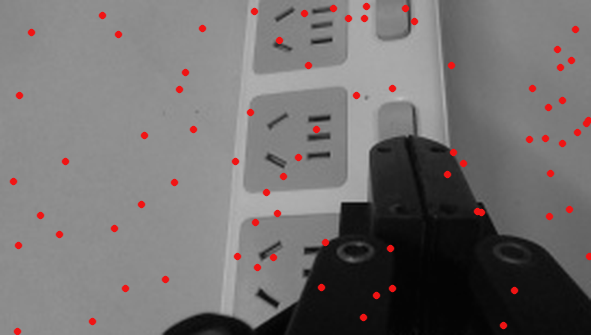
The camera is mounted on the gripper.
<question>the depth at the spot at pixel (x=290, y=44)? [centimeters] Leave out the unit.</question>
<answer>16.4</answer>
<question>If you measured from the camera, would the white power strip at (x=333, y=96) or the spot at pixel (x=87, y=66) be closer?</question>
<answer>white power strip at (x=333, y=96)</answer>
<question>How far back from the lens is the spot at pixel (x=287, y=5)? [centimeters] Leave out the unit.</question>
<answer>17.0</answer>
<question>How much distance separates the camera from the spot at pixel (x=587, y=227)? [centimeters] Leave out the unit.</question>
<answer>14.0</answer>
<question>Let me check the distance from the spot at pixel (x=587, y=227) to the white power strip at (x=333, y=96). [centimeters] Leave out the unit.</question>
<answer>9.1</answer>
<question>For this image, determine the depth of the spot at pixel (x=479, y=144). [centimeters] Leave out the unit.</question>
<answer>16.0</answer>
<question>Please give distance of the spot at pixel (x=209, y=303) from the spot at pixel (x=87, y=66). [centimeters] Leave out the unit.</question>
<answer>13.3</answer>
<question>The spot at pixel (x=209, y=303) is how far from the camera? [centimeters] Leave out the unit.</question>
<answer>17.9</answer>
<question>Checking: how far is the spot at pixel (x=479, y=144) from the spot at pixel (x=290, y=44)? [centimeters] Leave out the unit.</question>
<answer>7.5</answer>
